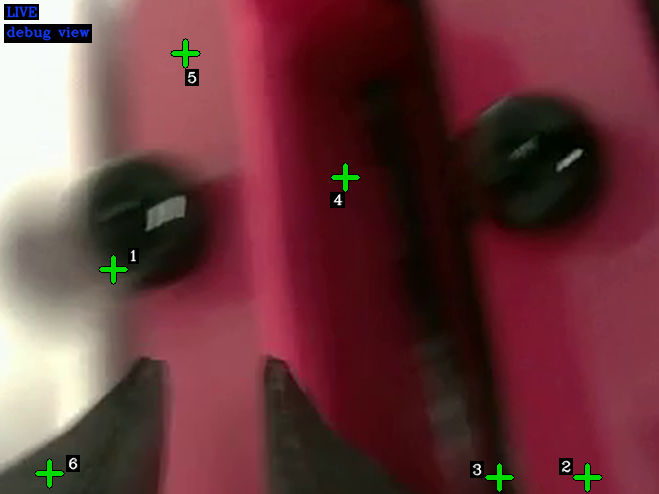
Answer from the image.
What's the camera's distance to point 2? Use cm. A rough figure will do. 18 cm.
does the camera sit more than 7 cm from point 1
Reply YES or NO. YES.
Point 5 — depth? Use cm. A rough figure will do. 21 cm.
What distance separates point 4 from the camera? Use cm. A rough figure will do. 27 cm.
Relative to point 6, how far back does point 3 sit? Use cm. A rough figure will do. 11 cm.
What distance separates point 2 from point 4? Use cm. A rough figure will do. 12 cm.
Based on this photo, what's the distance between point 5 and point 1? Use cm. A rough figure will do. 6 cm.
